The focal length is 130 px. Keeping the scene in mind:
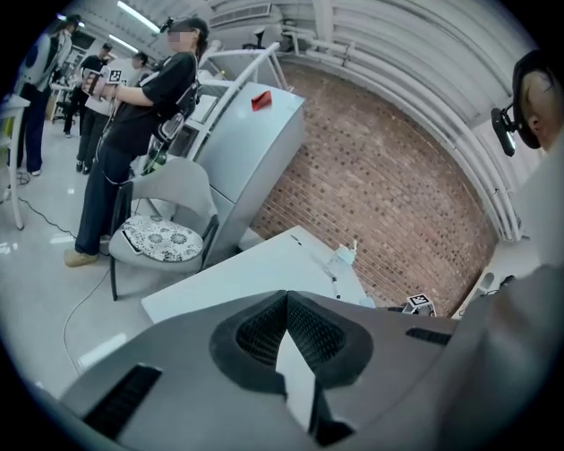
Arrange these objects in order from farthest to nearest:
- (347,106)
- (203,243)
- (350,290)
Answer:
(347,106)
(203,243)
(350,290)

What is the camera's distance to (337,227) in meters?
1.318

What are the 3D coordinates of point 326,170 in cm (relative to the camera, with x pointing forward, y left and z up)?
(127.9, -44.7, 55.9)

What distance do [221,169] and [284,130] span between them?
50.8 cm

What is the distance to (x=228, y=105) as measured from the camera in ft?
2.658

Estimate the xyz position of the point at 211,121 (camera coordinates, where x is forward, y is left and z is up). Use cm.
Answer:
(82.2, 54.2, 79.7)

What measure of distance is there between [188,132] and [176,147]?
0.340 m

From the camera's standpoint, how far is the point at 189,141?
1451 millimetres

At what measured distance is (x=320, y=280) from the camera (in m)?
0.512

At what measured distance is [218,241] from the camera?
103.2 centimetres

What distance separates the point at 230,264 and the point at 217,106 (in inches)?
46.15

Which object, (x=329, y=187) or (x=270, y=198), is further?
(x=270, y=198)

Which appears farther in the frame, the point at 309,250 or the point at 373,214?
the point at 373,214

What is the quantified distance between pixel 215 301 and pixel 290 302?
0.578 ft

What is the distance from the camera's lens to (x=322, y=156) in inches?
49.94

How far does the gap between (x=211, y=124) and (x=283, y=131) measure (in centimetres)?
57.4

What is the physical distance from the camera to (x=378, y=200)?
1182 mm

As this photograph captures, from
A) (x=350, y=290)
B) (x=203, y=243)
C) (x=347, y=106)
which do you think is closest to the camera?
(x=350, y=290)

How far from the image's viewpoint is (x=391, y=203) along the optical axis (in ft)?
3.760

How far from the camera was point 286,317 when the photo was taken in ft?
0.330

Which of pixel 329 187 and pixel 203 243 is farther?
pixel 329 187

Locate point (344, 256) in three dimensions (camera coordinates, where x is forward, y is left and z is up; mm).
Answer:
(573, -281, -140)

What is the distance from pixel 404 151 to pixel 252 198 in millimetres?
1636
